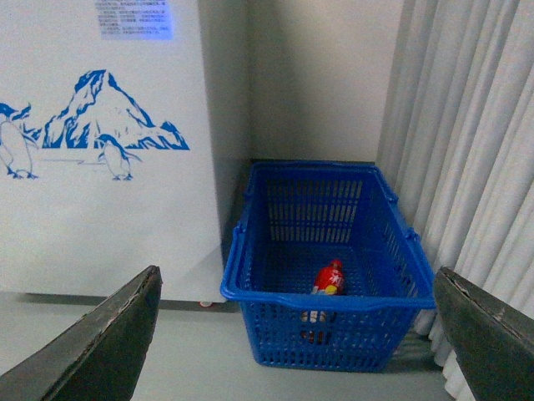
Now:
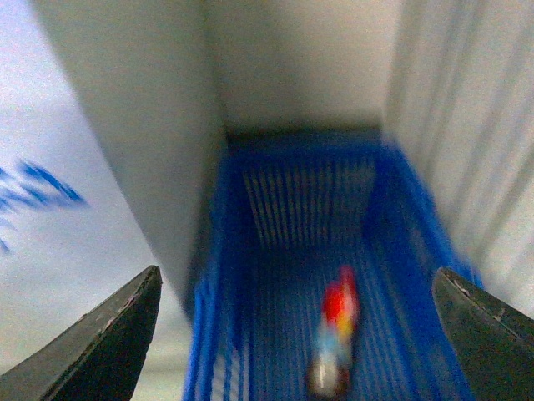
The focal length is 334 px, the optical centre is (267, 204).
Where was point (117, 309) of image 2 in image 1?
on the gripper
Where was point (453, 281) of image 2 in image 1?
on the gripper
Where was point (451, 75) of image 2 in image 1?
[460, 164]
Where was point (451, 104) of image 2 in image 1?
[460, 188]
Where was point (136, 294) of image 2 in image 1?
on the gripper
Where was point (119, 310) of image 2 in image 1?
on the gripper
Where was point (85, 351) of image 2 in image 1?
on the gripper
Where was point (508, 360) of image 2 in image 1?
on the gripper
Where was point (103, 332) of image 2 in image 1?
on the gripper
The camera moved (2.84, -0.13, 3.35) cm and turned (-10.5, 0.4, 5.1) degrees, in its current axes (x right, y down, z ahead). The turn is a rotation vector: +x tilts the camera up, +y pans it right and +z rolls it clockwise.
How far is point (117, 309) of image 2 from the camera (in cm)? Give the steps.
Match in image 1: it moves with the camera, so can't triangulate
Depth by eye ~ 7.8 cm
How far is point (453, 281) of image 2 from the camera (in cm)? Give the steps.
Match in image 1: it moves with the camera, so can't triangulate
Depth by eye ~ 9.1 cm
